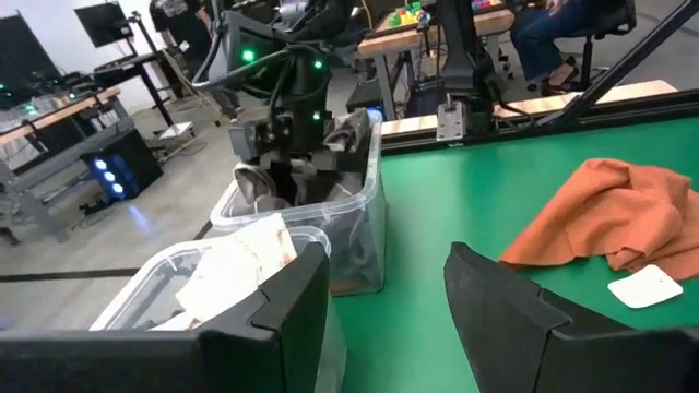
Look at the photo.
The gripper's remaining advance to be level with the rust orange towel at 619,214 is 265 mm.
Horizontally, the rust orange towel at 619,214 is offset from the gripper to the right.
